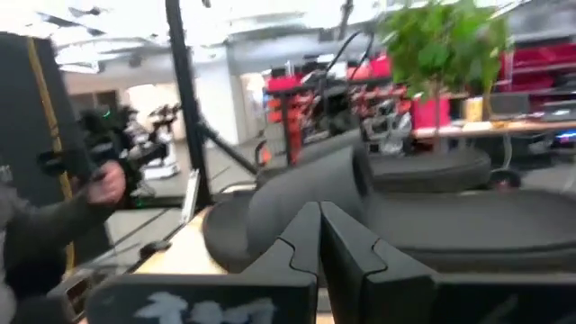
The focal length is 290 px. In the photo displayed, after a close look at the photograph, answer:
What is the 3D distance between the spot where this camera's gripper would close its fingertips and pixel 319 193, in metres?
0.077

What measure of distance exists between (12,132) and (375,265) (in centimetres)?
217.4

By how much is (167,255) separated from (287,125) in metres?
2.072

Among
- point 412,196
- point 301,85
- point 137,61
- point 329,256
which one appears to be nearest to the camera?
point 329,256

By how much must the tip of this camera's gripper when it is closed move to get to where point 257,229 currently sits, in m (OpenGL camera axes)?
(-0.031, -0.025, -0.084)

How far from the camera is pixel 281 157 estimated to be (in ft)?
8.683

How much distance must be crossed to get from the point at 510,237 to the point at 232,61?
4644 mm

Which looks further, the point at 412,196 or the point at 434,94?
the point at 434,94

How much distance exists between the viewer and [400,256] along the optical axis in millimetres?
64

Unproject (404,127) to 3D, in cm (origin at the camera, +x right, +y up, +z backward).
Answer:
(79.8, 25.2, -201.6)

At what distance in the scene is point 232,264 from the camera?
0.199 m

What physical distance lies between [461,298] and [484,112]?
2.676 m

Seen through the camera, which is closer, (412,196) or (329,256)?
(329,256)

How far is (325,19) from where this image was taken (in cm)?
407.5

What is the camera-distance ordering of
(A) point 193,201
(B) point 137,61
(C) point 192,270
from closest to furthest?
(C) point 192,270 → (A) point 193,201 → (B) point 137,61

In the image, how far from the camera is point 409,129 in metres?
2.028

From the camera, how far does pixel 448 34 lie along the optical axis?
0.483m

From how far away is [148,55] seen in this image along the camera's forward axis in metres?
4.226

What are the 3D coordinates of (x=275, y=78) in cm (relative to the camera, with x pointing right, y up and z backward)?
(-11.7, 73.0, -250.4)

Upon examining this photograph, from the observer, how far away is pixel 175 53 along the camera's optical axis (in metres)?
0.709

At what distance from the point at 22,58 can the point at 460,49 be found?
7.137ft

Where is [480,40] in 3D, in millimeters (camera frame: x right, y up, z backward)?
(319, 205, -482)

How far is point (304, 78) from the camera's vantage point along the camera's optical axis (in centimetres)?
234.5

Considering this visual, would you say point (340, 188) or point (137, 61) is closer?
point (340, 188)

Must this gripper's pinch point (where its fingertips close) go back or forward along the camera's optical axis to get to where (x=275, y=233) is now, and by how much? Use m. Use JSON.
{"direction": "forward", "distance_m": 0.078}

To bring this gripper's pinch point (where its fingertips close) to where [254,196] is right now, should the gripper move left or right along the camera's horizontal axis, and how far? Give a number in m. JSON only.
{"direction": "left", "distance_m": 0.037}

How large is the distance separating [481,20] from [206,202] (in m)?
0.711
